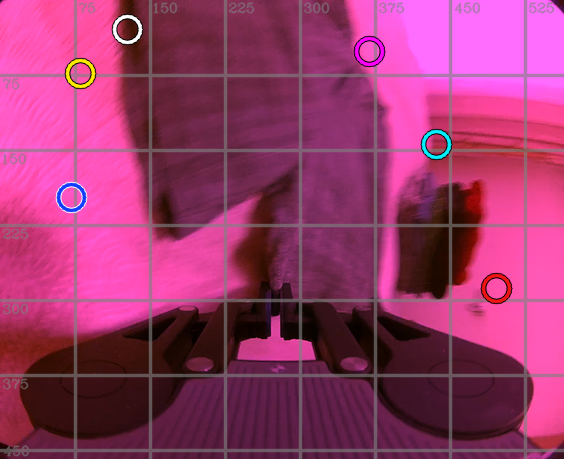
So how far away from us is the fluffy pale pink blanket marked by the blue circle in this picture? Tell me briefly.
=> Estimated at 7.1 cm.
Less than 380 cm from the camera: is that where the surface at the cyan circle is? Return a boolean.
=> true
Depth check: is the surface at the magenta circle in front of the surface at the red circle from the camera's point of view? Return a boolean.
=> true
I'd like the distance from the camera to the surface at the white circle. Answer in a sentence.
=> The surface at the white circle sits about 7.3 cm away.
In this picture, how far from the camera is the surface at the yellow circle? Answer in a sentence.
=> I'd estimate 6.5 cm.
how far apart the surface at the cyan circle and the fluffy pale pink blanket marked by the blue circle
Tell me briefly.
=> ~237.2 cm
